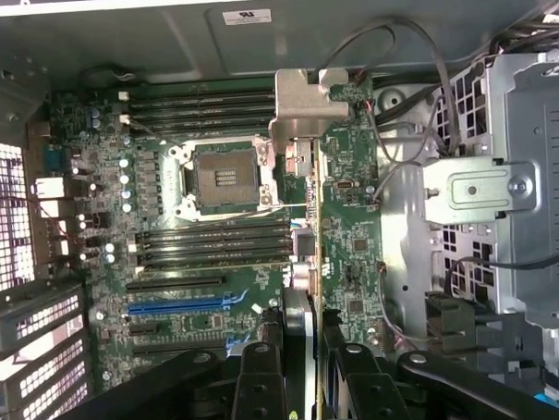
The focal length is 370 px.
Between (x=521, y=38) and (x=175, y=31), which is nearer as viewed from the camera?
(x=175, y=31)

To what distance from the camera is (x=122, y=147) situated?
0.339m

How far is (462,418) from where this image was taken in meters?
0.087

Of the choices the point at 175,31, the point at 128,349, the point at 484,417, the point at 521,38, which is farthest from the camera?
the point at 128,349

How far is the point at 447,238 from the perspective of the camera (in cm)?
34.7

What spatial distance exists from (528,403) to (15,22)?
27.8 cm

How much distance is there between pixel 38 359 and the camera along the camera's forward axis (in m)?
0.270

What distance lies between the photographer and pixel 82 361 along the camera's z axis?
1.082ft

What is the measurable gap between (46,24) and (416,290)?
0.365 meters

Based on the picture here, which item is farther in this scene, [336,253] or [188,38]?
[336,253]

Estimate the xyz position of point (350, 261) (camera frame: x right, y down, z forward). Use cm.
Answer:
(6.8, 4.9, 34.7)

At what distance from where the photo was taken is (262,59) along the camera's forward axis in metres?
0.302

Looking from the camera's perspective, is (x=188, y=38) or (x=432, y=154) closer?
(x=188, y=38)

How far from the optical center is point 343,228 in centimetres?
34.5

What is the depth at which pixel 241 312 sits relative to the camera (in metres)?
0.345

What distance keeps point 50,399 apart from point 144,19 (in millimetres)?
286

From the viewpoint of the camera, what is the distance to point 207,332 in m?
0.345

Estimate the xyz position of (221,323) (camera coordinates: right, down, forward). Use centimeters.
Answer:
(-5.5, 10.8, 34.5)

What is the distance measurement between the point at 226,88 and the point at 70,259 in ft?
0.708

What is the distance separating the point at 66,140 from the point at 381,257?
0.316 metres

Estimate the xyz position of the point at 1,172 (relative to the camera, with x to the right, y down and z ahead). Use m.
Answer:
(-0.213, -0.029, 0.276)

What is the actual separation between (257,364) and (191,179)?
262mm

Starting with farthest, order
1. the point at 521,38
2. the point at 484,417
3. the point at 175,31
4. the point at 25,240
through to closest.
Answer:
the point at 25,240 > the point at 521,38 > the point at 175,31 > the point at 484,417
